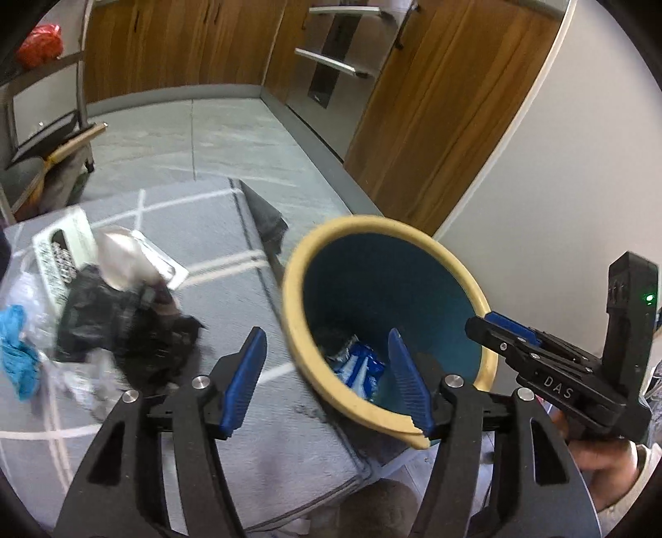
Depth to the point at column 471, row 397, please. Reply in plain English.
The point at column 471, row 397 has a depth from the camera of 6.3 cm.
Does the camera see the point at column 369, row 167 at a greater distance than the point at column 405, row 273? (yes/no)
Yes.
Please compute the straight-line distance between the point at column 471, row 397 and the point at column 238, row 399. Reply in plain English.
distance from the point at column 471, row 397 to the point at column 238, row 399 is roughly 7.5 cm
